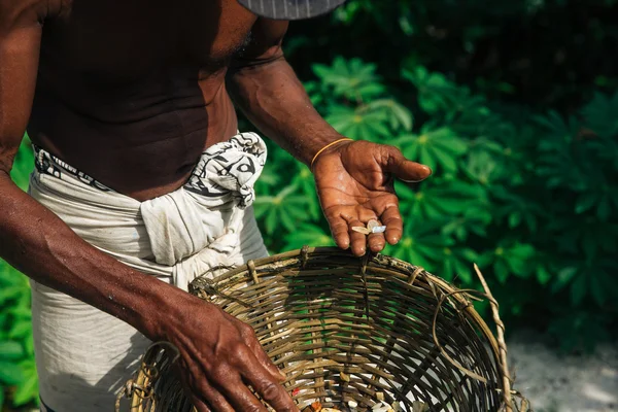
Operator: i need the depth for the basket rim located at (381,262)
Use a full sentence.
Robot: By my estimate, the basket rim located at (381,262) is 1.58 metres from the camera.
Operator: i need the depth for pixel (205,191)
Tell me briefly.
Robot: The camera sees pixel (205,191) at a depth of 1.55 metres.
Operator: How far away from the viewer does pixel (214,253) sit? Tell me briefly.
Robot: The z-distance from the camera to pixel (214,253) is 1.61 metres.
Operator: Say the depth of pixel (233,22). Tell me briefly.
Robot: The camera is separated from pixel (233,22) by 1.49 metres.
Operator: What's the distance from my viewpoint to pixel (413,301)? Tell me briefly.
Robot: The camera's distance to pixel (413,301) comes out to 1.59 metres.
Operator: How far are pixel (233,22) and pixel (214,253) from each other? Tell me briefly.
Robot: Going straight from pixel (233,22) to pixel (214,253) covers 0.33 metres.
